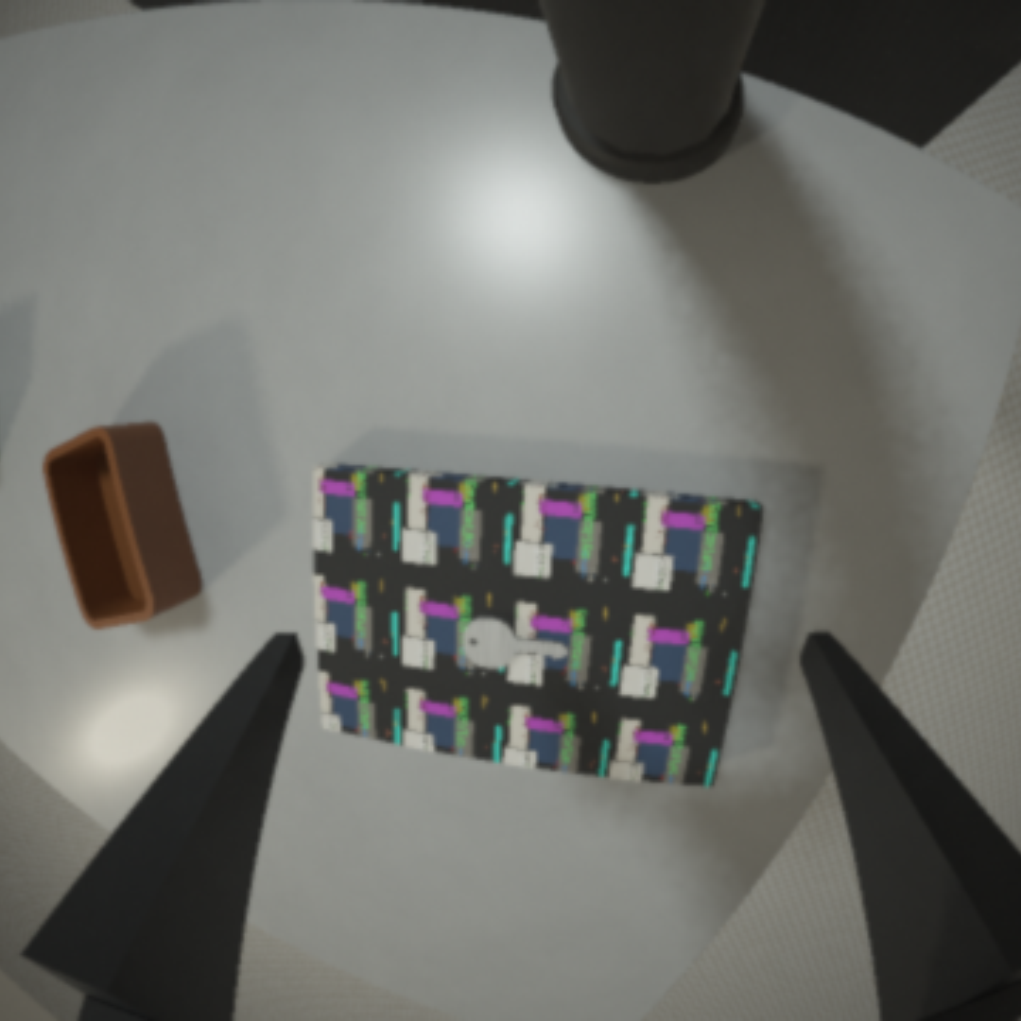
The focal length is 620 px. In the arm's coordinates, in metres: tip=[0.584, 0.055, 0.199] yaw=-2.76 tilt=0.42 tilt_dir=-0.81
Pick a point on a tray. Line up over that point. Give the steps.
Tray: pixel (103, 528)
Where the gripper would land: (603, 512)
Error right in the picture ≈ -0.315 m
Error up in the picture ≈ -0.022 m
Picture right, in the arm's axes = (cos(yaw), sin(yaw)) = (cos(-2.76), sin(-2.76)) = (-0.928, -0.372)
Picture up, in the arm's axes = (-sin(yaw), cos(yaw)) = (0.372, -0.928)
Move = error right × picture right + error up × picture up = -0.315 × (-0.928, -0.372) + (-0.022) × (0.372, -0.928) = (0.284, 0.138) m
Target = tip + move = (0.584, 0.055) + (0.284, 0.138) = (0.868, 0.193) m
Length of the move = √(0.284² + 0.138²) = 0.316 m
Lined up already (within 0.02 m)? 0.316 ≥ 0.02, so no
